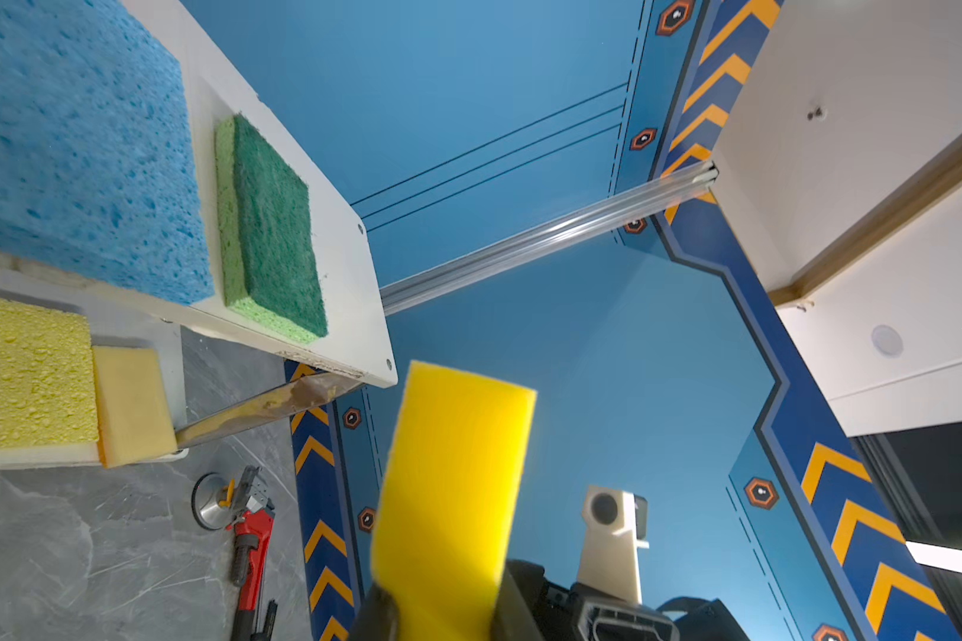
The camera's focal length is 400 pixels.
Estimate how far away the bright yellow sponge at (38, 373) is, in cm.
34.2
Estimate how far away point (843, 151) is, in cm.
165.6
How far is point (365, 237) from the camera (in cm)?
48.1
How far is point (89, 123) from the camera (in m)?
0.14
